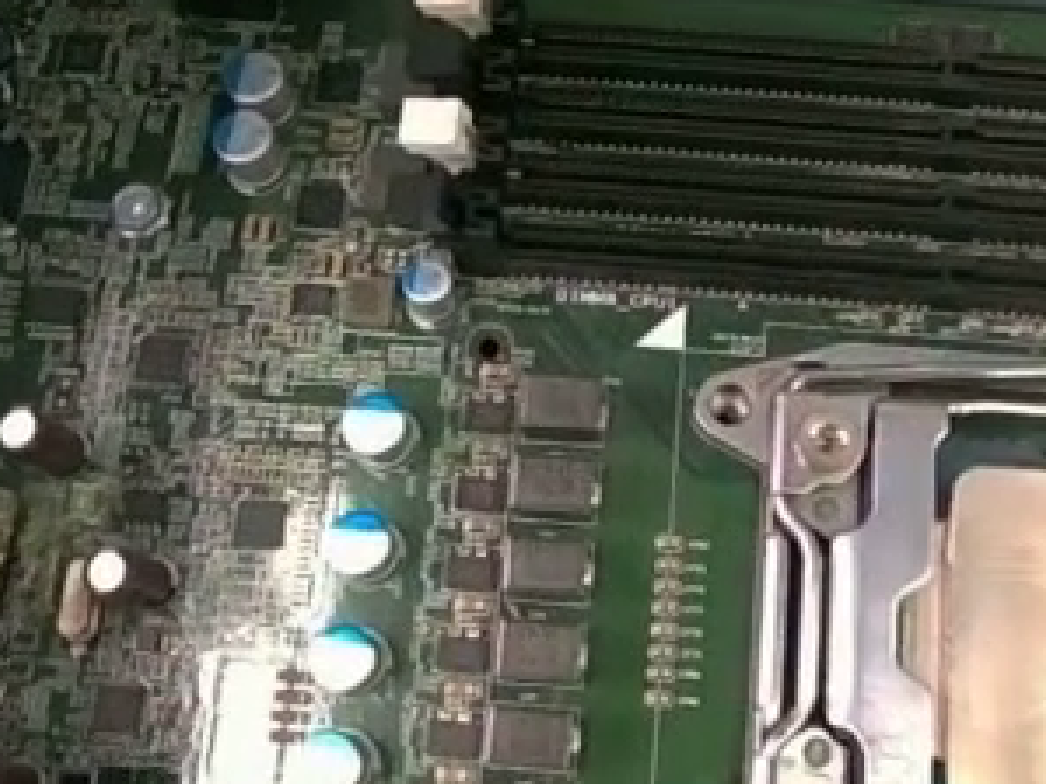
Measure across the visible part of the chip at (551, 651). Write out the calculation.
Real size ≈ 1.1 cm
Edge pixels: (498, 651), (585, 651)
Size in pixels = 585 - 498 = 87 px
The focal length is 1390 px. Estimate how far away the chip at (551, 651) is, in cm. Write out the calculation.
Distance from the camera = focal length · real size / size in pixels = 1390 · 1.1 / 87 = 17.6 cm
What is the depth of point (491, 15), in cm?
18.5
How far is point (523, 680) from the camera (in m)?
0.17
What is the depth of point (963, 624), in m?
0.17
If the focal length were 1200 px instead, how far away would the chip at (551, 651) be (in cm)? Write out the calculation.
Distance from the camera = focal length · real size / size in pixels = 1200 · 1.1 / 87 = 15.2 cm
